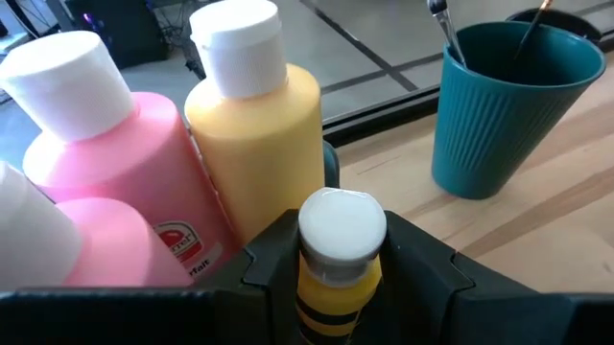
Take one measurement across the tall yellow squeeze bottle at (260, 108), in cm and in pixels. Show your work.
Real size ≈ 4.6 cm
Edge pixels: (194, 138), (317, 84)
Size in the image = √((317 - 194)² + (138 - 84)²) = 134 px
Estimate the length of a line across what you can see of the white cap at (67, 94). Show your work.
Real size ≈ 3.1 cm
Edge pixels: (38, 39), (91, 137)
Size in the image = √((91 - 38)² + (137 - 39)²) = 111 px
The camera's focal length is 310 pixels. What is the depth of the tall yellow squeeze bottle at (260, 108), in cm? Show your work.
Depth = focal length × real size / size in the image = 310 × 4.6 / 134 = 10.6 cm
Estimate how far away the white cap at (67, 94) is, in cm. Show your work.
Depth = focal length × real size / size in the image = 310 × 3.1 / 111 = 8.7 cm
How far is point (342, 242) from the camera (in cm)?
9.0
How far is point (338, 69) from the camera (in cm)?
208.2
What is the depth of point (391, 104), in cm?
30.0
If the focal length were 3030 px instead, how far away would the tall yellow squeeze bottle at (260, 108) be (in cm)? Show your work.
Depth = focal length × real size / size in the image = 3030 × 4.6 / 134 = 104.0 cm
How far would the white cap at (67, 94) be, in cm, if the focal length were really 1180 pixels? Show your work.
Depth = focal length × real size / size in the image = 1180 × 3.1 / 111 = 33.0 cm
